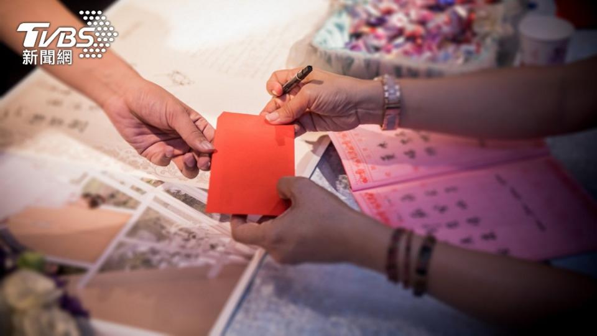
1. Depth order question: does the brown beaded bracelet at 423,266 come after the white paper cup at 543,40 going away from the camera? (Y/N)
N
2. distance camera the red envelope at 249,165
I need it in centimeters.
Its depth is about 69.4 centimeters.
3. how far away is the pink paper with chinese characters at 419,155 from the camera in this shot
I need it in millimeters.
The depth is 685 millimeters.
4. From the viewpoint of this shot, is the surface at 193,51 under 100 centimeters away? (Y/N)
Y
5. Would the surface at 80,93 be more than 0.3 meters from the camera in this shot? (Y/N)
Y
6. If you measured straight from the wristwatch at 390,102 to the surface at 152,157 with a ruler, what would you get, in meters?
Close to 0.279 meters.
